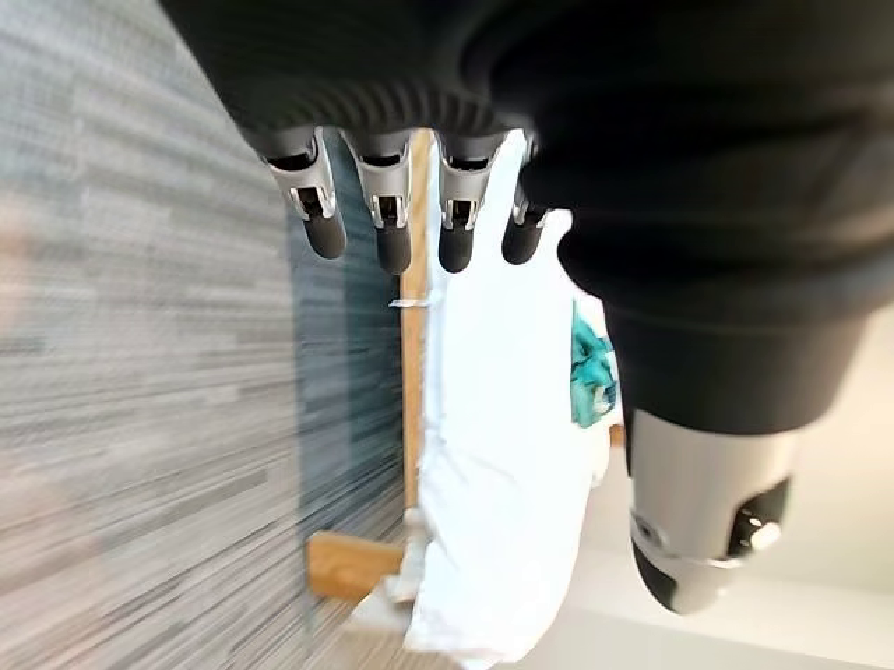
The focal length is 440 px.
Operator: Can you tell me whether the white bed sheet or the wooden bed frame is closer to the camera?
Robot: The white bed sheet is closer.
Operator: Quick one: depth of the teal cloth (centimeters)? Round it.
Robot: I'd say 90 centimeters.
